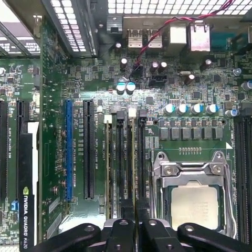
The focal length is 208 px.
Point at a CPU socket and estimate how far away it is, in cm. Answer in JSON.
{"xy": [193, 199], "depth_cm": 18.9}
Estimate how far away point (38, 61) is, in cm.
19.9
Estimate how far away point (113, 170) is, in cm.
19.3
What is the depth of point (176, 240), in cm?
9.4
